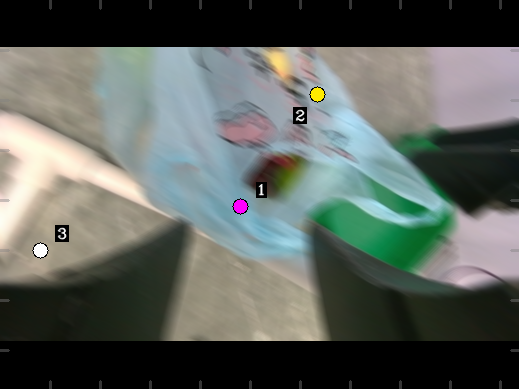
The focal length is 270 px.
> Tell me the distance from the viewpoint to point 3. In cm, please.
25.1
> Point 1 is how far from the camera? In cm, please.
17.0
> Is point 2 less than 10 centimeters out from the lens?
no
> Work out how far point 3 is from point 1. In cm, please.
21.9
